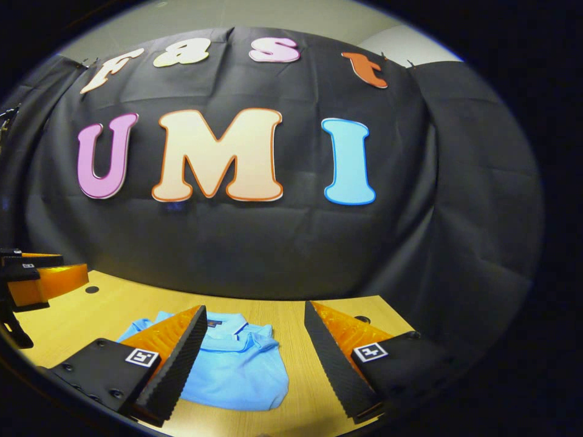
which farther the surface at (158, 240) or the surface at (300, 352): surface at (158, 240)
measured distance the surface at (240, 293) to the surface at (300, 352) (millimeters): 283
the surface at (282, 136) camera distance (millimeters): 504
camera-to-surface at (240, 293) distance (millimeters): 532
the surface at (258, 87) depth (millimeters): 477
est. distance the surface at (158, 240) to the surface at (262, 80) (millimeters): 668
